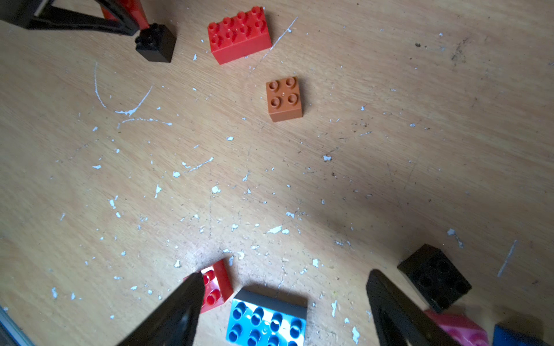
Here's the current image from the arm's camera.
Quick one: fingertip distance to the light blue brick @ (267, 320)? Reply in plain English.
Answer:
I'd put it at 9.0 centimeters.
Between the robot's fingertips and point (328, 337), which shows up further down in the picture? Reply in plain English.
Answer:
In the picture, point (328, 337) appears further down.
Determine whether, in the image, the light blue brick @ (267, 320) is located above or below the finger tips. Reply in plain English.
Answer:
The light blue brick @ (267, 320) appears below the finger tips in the image.
